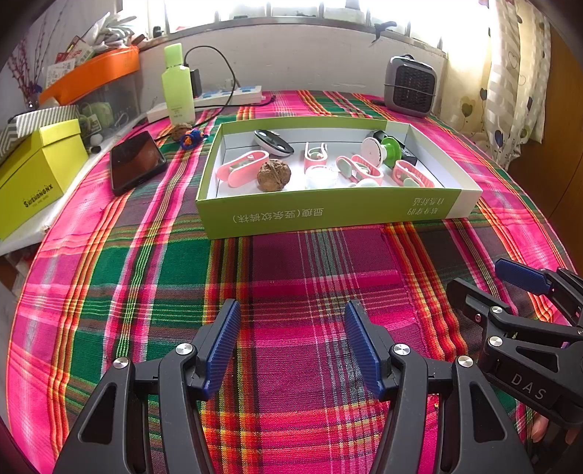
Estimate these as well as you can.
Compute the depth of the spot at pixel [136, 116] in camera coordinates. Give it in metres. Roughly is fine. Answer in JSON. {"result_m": 0.47}
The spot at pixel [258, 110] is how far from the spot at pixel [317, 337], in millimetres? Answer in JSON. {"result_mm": 376}
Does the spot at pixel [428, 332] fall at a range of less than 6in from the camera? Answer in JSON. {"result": true}
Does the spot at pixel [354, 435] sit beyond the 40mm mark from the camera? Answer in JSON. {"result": true}
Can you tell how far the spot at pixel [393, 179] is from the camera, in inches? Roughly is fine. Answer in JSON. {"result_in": 8}
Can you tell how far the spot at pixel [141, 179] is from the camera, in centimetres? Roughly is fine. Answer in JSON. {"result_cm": 21}
